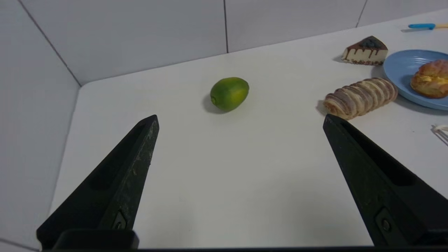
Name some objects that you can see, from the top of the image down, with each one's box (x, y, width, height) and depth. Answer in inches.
blue handled utensil: [408, 23, 40, 7], 24.5 in
chocolate cake slice: [342, 36, 46, 29], 20.7 in
blue plate: [383, 50, 65, 60], 20.6 in
golden brown pastry: [411, 59, 37, 39], 17.5 in
golden brown pastry: [323, 78, 75, 42], 16.8 in

